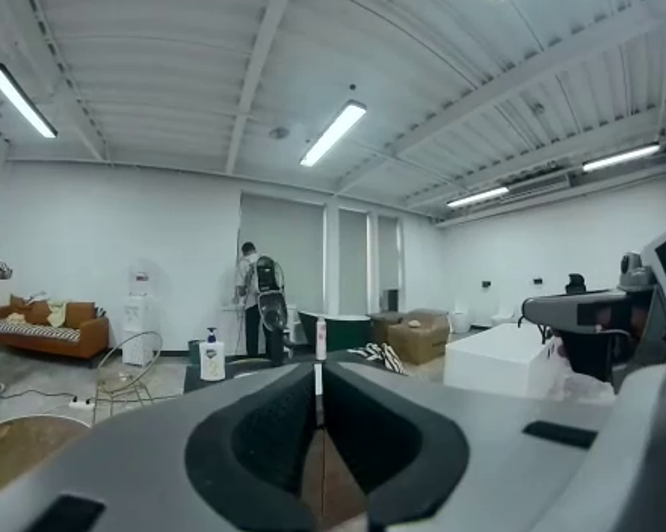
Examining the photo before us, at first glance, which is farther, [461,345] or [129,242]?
[129,242]

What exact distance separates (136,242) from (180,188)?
99.7 cm

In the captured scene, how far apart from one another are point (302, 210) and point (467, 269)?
389.4 centimetres

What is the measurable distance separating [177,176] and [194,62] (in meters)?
1.946

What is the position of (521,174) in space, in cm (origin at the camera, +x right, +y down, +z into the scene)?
(334.2, -151.7, 321.9)

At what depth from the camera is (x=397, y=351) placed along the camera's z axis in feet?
10.412

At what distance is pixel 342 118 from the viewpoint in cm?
175.3

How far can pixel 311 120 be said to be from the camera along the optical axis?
2179 mm

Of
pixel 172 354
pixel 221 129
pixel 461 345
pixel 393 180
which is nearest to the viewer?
pixel 461 345

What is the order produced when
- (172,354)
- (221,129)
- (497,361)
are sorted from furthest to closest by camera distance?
(172,354), (221,129), (497,361)

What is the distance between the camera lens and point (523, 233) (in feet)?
12.679

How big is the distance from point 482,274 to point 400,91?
14.041 ft

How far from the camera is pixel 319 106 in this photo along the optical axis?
6.440ft

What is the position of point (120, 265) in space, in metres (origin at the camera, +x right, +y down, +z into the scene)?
(-2.822, 0.048, 2.323)

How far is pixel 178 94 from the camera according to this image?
1534 millimetres

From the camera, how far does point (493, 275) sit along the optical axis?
14.457 feet

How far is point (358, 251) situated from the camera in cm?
436.6

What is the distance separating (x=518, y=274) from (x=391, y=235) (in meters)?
2.746

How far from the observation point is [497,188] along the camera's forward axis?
3.086 metres

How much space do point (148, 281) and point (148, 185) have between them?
1.400 meters

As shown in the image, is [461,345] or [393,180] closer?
[461,345]

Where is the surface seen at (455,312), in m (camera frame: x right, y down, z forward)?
(2.686, 1.037, 4.744)
